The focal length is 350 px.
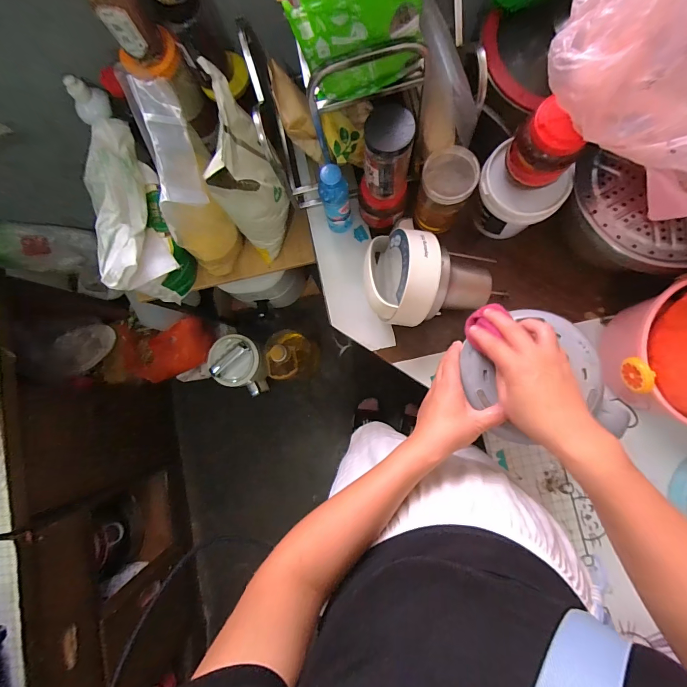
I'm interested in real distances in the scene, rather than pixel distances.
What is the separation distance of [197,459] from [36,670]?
2.151 feet

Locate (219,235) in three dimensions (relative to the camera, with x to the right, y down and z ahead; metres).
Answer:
(-0.229, -0.201, 0.641)

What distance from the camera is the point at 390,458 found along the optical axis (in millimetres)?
388

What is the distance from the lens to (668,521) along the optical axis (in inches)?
10.85

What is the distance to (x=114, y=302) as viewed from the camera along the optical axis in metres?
1.206

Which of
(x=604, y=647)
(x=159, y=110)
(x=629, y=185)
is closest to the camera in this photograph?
(x=604, y=647)

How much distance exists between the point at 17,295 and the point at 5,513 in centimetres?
49.6

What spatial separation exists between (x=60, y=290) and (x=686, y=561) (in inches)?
52.70

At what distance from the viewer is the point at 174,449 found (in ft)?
4.442

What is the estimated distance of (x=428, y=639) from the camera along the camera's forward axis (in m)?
0.189

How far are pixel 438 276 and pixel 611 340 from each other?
354 mm

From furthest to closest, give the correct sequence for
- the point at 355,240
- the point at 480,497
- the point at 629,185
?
1. the point at 355,240
2. the point at 629,185
3. the point at 480,497

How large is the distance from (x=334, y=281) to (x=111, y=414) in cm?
83.3

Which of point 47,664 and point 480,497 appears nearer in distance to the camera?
point 480,497

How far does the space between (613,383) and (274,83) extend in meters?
0.744

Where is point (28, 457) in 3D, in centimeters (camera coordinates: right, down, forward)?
(-70.8, 25.7, 77.6)

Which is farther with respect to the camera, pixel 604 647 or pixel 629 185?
pixel 629 185

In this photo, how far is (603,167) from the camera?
0.515 meters

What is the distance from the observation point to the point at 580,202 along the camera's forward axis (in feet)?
1.690

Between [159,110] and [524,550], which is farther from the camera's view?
[159,110]

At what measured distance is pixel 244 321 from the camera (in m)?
1.322

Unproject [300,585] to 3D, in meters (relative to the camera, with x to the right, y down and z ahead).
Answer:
(-0.037, 0.208, 0.297)

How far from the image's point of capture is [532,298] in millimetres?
655
